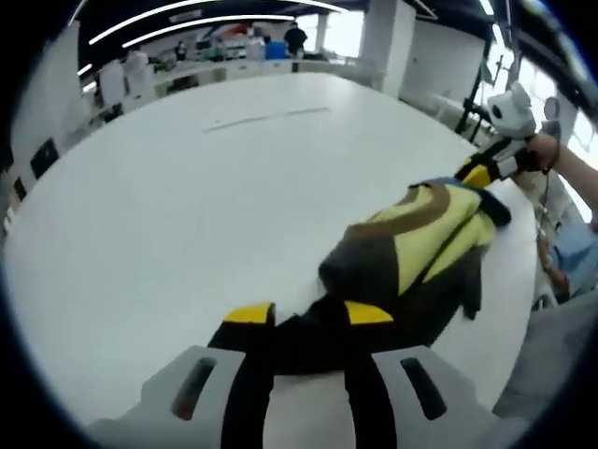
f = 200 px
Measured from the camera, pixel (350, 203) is 207mm away.
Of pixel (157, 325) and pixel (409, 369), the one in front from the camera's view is pixel (409, 369).
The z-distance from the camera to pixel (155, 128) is 335mm.
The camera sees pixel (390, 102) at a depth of 589mm.
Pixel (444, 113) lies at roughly 1504mm from the camera.
